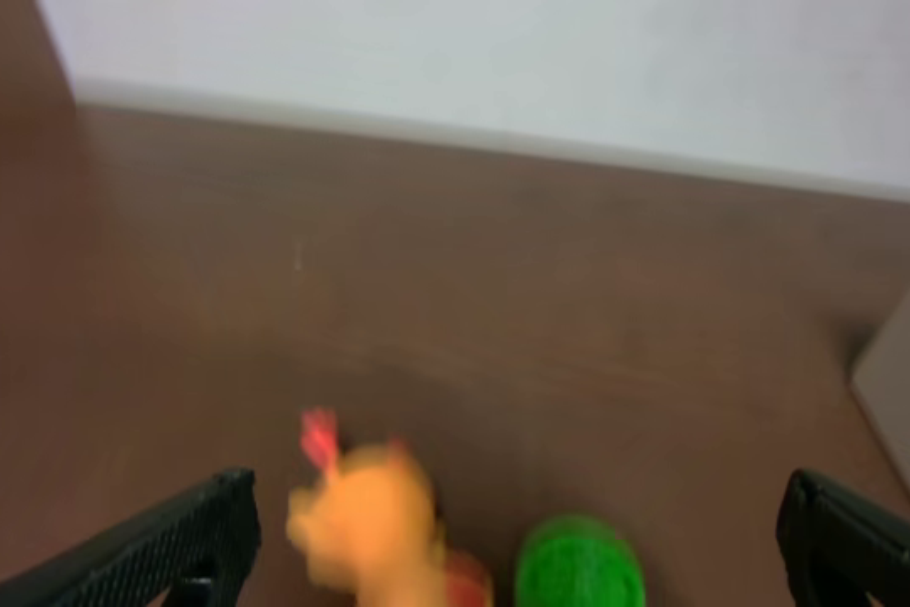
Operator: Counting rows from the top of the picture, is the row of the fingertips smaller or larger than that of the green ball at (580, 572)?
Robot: Smaller.
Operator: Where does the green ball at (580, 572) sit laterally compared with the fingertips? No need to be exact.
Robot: Right: 3 centimetres.
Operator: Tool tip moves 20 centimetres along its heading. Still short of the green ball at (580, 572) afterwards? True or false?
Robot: False.
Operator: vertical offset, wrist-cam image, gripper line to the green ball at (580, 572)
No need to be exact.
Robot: Down: 12 centimetres.
